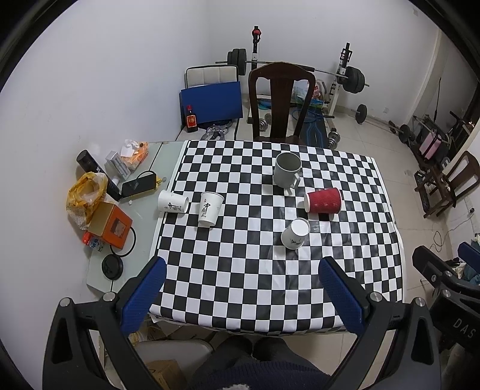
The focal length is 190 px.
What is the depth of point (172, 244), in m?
0.532
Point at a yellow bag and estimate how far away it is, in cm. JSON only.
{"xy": [85, 192], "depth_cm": 42.2}
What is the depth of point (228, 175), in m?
0.656
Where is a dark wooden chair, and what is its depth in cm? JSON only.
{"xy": [280, 102], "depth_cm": 101.2}
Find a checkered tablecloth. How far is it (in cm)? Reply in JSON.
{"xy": [240, 270], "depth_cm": 49.3}
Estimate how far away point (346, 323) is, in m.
0.067
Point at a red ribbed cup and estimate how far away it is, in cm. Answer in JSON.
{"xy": [323, 200], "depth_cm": 52.2}
